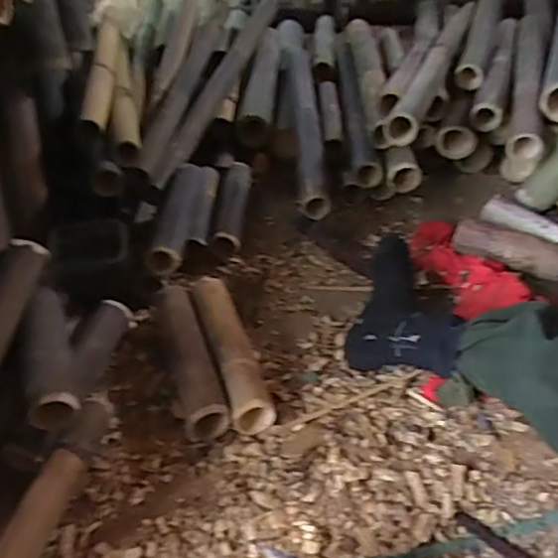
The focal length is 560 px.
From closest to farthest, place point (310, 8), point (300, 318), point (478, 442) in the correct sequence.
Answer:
point (478, 442), point (300, 318), point (310, 8)

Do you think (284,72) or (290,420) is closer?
(290,420)

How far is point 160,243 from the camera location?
0.855 m

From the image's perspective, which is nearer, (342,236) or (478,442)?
(478,442)

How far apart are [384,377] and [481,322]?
0.551 feet

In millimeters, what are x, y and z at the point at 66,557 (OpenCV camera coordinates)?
(-233, 305, 611)

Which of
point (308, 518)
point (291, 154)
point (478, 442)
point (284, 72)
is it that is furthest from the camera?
point (284, 72)

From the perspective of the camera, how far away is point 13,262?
749 millimetres

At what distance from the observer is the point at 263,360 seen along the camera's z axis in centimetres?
81.9

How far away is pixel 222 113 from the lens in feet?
4.073

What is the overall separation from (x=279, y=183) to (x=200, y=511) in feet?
2.269

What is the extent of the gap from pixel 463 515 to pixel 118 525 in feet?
1.293

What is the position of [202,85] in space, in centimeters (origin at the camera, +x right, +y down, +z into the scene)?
(-17.2, -43.2, 125.1)

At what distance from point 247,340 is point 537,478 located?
410 millimetres

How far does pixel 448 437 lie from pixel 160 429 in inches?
14.70

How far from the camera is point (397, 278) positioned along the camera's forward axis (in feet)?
2.950

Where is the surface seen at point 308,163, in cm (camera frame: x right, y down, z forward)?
(5.4, -21.4, 103.2)

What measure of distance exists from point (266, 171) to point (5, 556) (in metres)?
0.838

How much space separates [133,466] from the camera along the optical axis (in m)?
0.693

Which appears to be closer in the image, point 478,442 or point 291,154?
point 478,442

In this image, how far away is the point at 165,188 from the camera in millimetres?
1014

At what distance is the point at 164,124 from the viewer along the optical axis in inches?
41.05

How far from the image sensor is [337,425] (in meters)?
0.724
